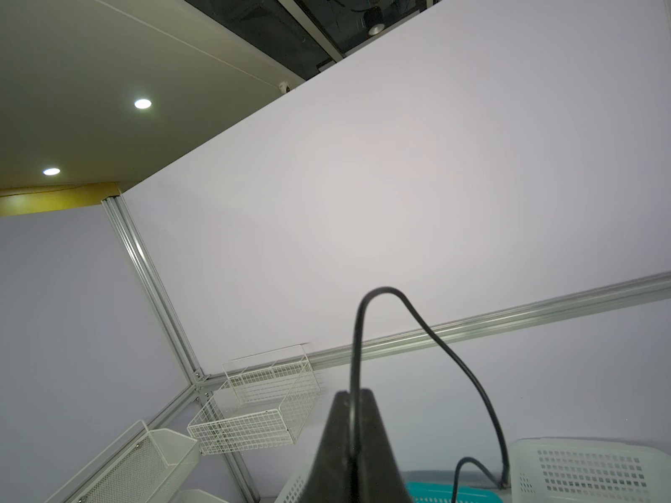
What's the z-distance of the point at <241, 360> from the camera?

81.1 centimeters

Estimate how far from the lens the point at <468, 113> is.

48.7 centimeters

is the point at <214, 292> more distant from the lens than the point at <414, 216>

yep

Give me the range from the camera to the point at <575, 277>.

50.3 centimeters

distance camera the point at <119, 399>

70.0 centimeters

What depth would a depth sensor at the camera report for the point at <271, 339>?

75.8 centimeters

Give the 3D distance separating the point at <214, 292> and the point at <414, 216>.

55.2 centimeters

